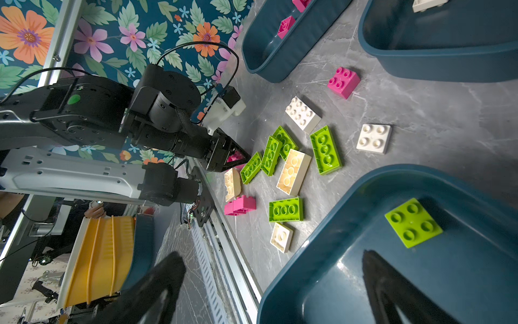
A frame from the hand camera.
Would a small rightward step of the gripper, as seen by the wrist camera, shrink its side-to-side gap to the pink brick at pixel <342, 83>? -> yes
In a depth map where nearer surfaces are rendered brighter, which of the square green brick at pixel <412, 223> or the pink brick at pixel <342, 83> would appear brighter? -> the square green brick
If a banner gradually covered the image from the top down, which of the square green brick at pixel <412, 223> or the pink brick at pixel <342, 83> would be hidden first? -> the pink brick
